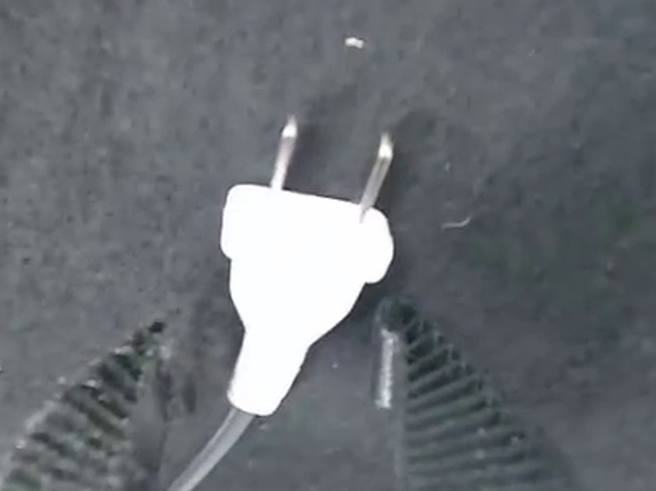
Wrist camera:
How far is point [275, 434] from me, looking through this camera? Tell me briefly.
Its depth is about 12.8 cm.
dist point [275, 434] to point [637, 464]? Tell me briefly.
Best guess: 6.1 cm.
quick check: point [203, 19] or point [610, 437] closer to cam? Tell me briefly.
Should be point [203, 19].
